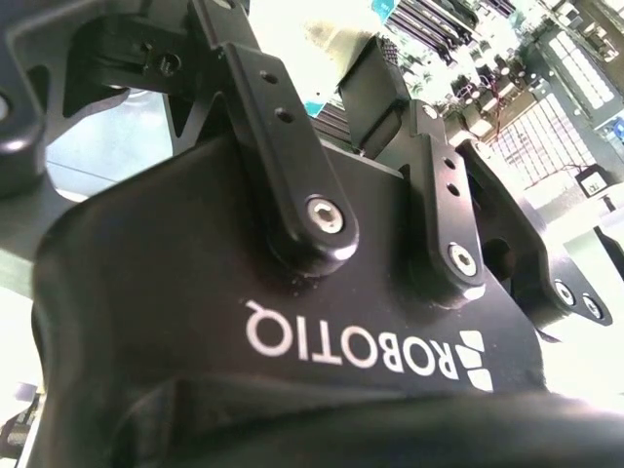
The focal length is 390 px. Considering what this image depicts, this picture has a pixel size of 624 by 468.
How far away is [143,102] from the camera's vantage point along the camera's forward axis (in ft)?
0.965

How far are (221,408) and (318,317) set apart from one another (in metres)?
0.026

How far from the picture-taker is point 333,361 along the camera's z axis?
2.93 inches

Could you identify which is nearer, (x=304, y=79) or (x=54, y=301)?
(x=54, y=301)

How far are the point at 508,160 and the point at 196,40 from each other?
28.3cm

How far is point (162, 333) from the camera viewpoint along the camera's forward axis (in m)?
0.064

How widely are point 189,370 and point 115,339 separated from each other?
0.013 meters

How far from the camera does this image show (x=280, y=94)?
0.339 ft

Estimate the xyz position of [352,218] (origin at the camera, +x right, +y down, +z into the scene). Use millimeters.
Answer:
(10, -3, 87)

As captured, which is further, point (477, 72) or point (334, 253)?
point (477, 72)

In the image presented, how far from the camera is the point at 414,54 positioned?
312 mm

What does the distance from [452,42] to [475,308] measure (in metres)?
0.270

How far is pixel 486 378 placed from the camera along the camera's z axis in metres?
0.089

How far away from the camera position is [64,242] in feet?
0.227

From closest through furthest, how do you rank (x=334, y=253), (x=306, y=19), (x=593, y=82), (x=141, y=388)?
(x=141, y=388) → (x=334, y=253) → (x=306, y=19) → (x=593, y=82)

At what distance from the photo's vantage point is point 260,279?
78 mm

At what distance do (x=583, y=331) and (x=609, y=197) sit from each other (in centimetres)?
16.9

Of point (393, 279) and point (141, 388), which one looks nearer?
point (141, 388)

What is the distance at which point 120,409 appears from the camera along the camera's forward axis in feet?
0.185

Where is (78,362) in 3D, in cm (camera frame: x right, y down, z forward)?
(-3.7, 2.1, 6.2)

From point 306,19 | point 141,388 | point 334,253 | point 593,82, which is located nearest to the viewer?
point 141,388

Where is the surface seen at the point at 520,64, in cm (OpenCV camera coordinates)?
(17.7, -14.1, 32.2)

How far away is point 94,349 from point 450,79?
13.72 inches
